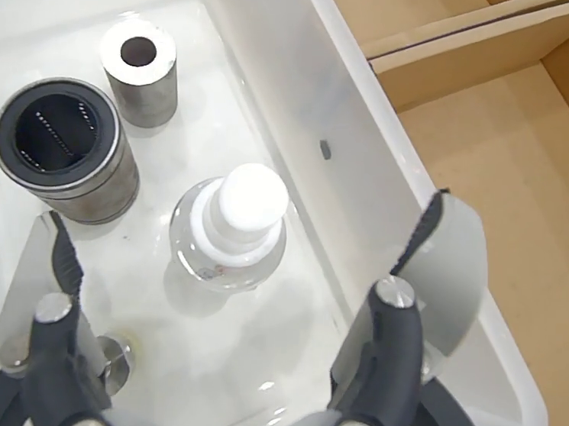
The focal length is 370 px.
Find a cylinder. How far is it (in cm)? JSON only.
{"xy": [58, 136], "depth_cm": 17.6}
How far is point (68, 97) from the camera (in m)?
0.157
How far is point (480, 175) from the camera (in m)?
0.245
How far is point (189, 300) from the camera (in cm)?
20.6
